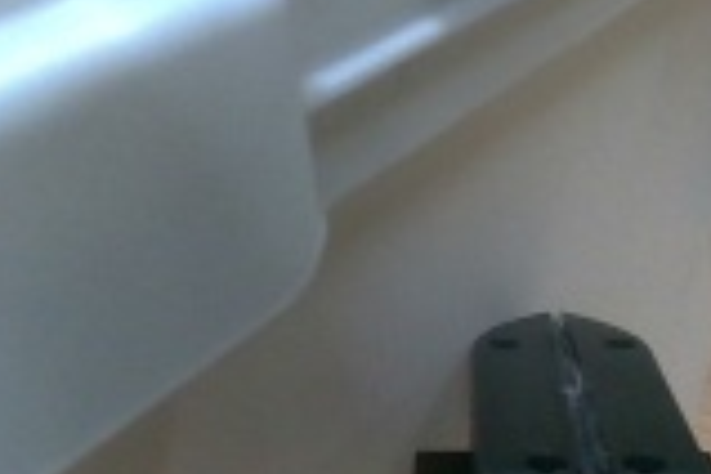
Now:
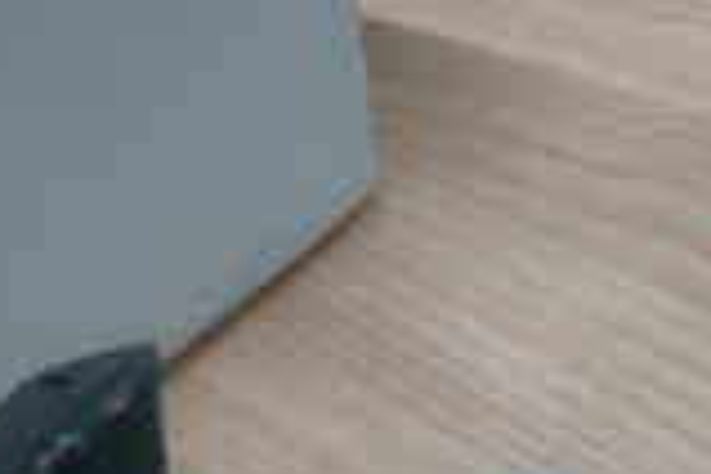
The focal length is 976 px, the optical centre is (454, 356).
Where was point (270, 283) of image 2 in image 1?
out of view
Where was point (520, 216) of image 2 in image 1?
out of view
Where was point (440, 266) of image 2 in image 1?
out of view
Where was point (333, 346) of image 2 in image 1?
out of view
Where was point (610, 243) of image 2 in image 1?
out of view
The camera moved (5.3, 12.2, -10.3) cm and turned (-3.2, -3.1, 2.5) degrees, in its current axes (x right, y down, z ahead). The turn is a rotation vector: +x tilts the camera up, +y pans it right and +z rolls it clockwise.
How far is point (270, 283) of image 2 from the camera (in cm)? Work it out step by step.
Match in image 1: out of view, so can't triangulate
Estimated depth ≈ 20.7 cm
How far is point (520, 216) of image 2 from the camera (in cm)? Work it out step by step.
Match in image 1: out of view, so can't triangulate
Estimated depth ≈ 21.6 cm
